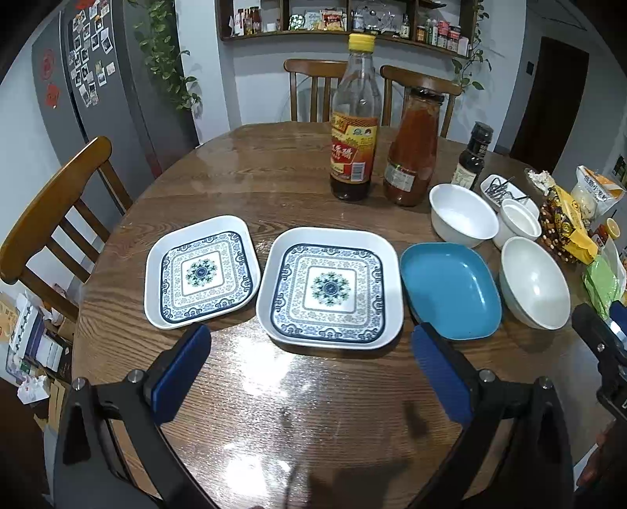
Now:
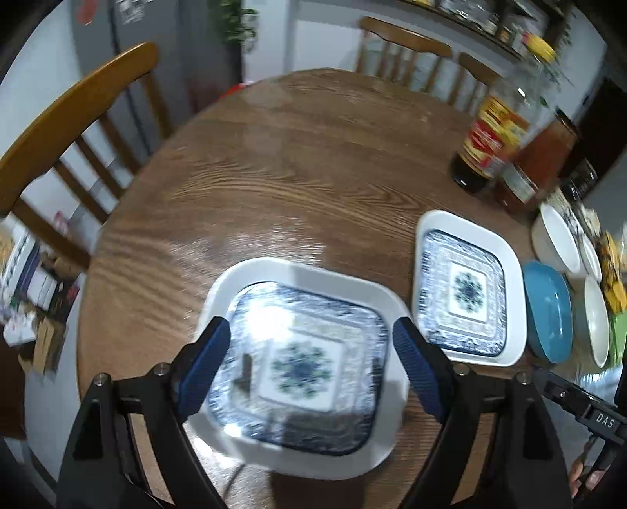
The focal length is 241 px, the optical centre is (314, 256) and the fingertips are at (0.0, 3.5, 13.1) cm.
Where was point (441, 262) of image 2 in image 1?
[300, 269]
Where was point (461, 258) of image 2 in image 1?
[324, 262]
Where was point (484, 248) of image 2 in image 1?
[354, 247]
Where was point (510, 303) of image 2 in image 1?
[388, 290]
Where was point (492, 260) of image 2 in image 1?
[366, 255]
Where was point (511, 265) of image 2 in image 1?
[386, 254]
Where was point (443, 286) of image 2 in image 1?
[300, 288]
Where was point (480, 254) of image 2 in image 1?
[350, 253]
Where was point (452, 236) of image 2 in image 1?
[316, 245]
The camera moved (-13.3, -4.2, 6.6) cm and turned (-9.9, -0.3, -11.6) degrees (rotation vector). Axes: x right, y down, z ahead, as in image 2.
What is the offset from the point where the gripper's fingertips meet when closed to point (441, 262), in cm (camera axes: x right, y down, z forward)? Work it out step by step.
Same point in image 1: (300, 269)
Lens distortion: too large to triangulate
Depth by eye ≈ 20.8 cm
Right of the camera ≈ 12.1 cm
Down from the camera ≈ 0.6 cm
From the fingertips = (right, down, depth) - fingertips = (12.1, 0.6, 20.8) - (0.0, 3.5, 13.1) = (12.1, -2.9, 7.7) cm
Between the fingers? no
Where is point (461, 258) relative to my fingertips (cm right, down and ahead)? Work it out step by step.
Same point in image 1: (324, 262)
Lens distortion: too large to triangulate
Depth by eye ≈ 21.2 cm
Right of the camera ≈ 14.9 cm
Down from the camera ≈ 0.2 cm
From the fingertips = (right, down, depth) - fingertips = (14.9, 0.2, 21.2) - (0.0, 3.5, 13.1) = (14.9, -3.3, 8.1) cm
Between the fingers? no
